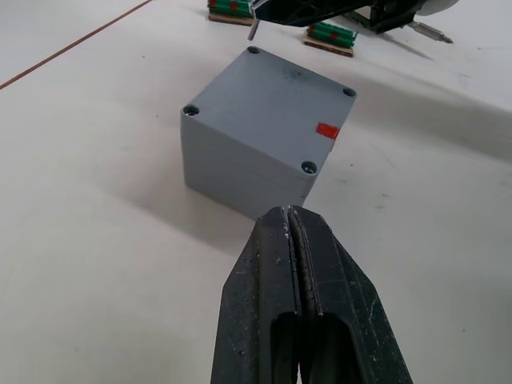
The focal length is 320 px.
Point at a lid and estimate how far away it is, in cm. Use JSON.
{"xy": [272, 96], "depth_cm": 16.6}
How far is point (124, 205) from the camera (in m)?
0.17
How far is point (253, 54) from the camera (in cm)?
18.5
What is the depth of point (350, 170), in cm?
21.7
